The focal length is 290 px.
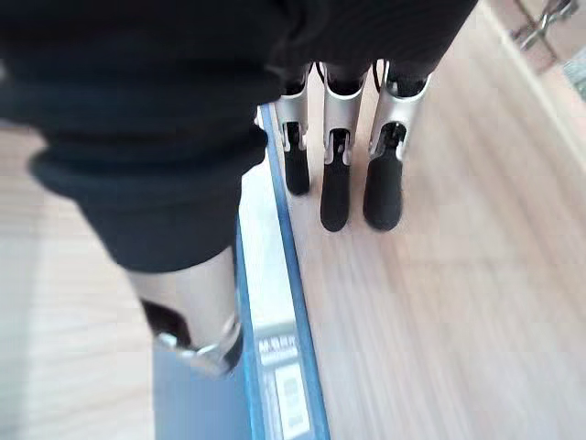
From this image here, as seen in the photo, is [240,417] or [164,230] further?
[240,417]

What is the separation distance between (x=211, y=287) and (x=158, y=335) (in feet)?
0.072

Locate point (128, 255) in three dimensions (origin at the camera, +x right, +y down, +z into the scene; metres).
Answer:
(-0.034, 0.005, 0.066)

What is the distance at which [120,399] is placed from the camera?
0.344 meters

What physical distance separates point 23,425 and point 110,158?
401 millimetres

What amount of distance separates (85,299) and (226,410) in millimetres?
315

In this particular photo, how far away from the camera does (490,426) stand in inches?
4.46

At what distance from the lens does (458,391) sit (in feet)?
0.397

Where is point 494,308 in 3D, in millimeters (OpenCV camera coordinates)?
(89, 31, 120)

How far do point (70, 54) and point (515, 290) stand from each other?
15.6 cm

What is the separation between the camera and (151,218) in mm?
60

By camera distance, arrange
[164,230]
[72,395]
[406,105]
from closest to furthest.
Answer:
[164,230] → [406,105] → [72,395]

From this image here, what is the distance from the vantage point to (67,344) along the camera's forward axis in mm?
343

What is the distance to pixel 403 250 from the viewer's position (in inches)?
5.57

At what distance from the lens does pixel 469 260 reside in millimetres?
127

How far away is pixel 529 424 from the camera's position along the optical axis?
0.353 ft

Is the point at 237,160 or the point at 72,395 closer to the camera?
the point at 237,160

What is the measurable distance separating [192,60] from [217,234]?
0.036 metres

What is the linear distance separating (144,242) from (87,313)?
1.251 feet

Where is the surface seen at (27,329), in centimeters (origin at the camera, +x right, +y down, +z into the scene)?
(-28.8, 10.9, 33.0)

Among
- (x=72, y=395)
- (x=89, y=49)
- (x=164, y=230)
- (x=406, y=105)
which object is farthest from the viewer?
(x=72, y=395)

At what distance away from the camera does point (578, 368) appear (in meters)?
0.105
